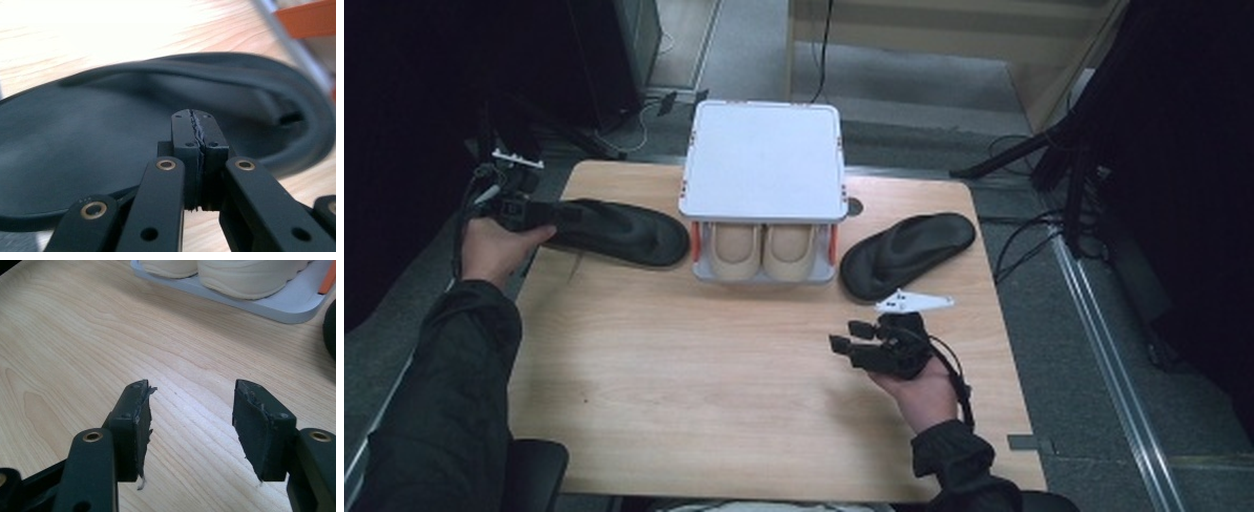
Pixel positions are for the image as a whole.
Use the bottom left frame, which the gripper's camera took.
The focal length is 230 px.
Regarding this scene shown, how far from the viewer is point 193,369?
20.2 centimetres

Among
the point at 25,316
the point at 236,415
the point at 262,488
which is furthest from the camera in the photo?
the point at 25,316

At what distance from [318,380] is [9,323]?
1.280 ft

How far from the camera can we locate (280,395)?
0.168m

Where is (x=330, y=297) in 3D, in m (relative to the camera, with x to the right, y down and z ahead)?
(0.147, -0.080, 0.201)

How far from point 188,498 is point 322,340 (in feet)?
0.532

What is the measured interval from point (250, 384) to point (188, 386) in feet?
0.330

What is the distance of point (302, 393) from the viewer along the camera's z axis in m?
0.164

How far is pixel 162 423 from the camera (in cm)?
18.4

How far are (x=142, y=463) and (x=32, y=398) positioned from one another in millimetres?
207

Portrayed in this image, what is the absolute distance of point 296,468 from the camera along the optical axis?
68 mm

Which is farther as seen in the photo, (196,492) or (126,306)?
(126,306)

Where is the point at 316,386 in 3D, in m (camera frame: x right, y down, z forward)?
(0.109, 0.000, 0.164)

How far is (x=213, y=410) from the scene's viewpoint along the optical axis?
17.7 centimetres

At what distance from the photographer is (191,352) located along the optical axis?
0.213 metres

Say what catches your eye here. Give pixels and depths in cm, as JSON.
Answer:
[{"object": "cream shoes", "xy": [225, 276], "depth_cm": 19.4}]

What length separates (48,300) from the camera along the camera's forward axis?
339 millimetres

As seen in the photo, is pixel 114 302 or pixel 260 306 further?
pixel 114 302
